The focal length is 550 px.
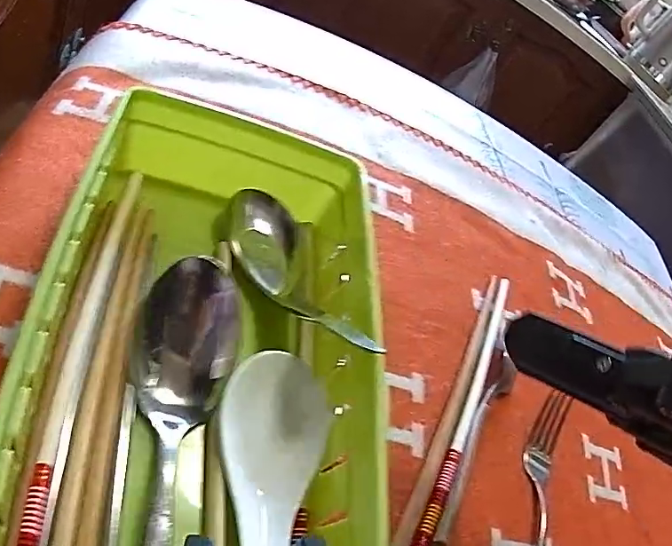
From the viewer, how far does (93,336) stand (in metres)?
0.18

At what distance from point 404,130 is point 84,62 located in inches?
9.35

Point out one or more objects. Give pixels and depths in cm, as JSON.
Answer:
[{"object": "white ceramic spoon", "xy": [274, 436], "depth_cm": 18.1}, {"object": "large steel spoon", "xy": [185, 338], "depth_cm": 18.3}, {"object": "lime-green tray", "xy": [363, 436], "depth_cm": 17.4}, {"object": "smaller steel spoon", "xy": [261, 241], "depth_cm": 24.7}, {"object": "orange cloth", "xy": [647, 525], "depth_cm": 29.7}]

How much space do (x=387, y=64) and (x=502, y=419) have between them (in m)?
0.38

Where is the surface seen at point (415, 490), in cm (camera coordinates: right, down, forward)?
(3.5, 9.0, 21.6)

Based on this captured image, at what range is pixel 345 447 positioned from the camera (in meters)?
0.18

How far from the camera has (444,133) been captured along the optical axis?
0.47m

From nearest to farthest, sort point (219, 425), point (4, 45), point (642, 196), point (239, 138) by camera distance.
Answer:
point (219, 425) → point (239, 138) → point (4, 45) → point (642, 196)

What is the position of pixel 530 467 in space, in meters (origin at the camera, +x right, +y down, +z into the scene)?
(0.106, 0.096, 0.265)

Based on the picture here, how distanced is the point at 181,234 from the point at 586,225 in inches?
17.19

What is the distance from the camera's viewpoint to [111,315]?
7.66 inches

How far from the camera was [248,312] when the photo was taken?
230mm

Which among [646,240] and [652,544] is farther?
[646,240]

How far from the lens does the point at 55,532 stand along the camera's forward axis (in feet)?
0.44

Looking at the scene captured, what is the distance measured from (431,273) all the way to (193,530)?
0.685 ft

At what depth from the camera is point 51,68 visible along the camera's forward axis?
615 millimetres

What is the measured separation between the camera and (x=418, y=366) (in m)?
0.27

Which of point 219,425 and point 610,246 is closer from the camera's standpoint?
point 219,425
